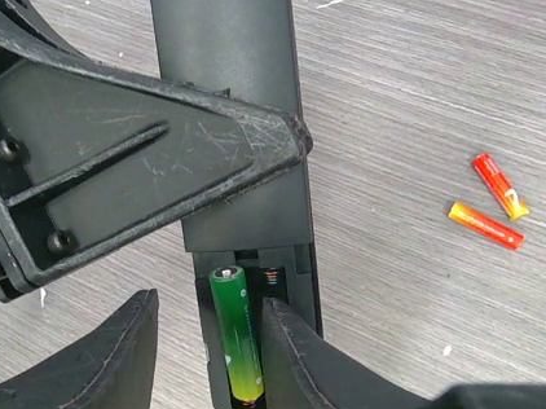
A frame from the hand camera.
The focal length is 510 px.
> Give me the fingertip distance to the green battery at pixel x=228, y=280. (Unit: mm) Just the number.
13
